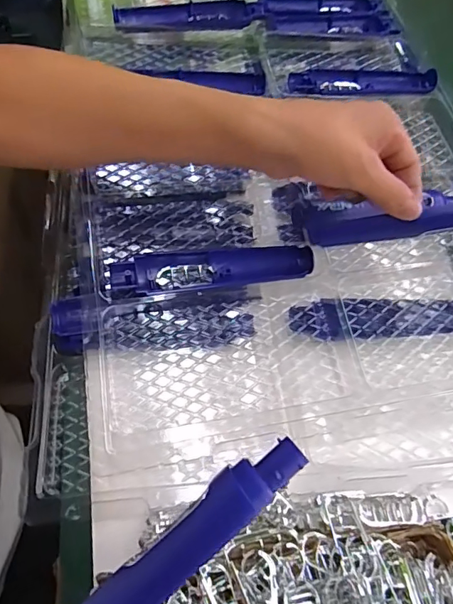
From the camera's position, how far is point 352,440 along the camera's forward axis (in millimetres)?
385

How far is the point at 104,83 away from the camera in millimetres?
305

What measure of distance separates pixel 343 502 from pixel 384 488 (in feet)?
0.125

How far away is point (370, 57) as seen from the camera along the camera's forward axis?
0.552m

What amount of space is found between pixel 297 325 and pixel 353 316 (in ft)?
0.172

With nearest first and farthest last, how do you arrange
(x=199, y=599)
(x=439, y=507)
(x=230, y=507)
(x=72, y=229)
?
(x=230, y=507)
(x=199, y=599)
(x=439, y=507)
(x=72, y=229)

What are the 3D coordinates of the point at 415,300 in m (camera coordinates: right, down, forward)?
(0.173, -0.004, 0.427)

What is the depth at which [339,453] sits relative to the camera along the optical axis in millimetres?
379

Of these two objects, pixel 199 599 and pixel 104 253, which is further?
pixel 104 253

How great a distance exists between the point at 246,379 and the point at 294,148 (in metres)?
0.186

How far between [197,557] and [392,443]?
248mm

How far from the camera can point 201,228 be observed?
42.4 centimetres

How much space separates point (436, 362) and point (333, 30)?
1.376 feet

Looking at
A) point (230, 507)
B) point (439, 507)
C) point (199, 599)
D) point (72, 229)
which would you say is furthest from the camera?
point (72, 229)

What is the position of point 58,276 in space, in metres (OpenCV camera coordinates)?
(-0.160, -0.026, 0.426)

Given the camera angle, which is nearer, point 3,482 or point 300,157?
point 300,157

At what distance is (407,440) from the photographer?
0.395 meters

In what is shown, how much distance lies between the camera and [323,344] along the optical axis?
405mm

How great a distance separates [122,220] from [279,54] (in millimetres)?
297

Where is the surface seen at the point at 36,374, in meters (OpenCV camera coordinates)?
(-0.156, 0.057, 0.373)

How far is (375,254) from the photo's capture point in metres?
0.439

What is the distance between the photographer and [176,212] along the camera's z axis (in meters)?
0.425

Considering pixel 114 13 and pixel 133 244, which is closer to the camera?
pixel 133 244
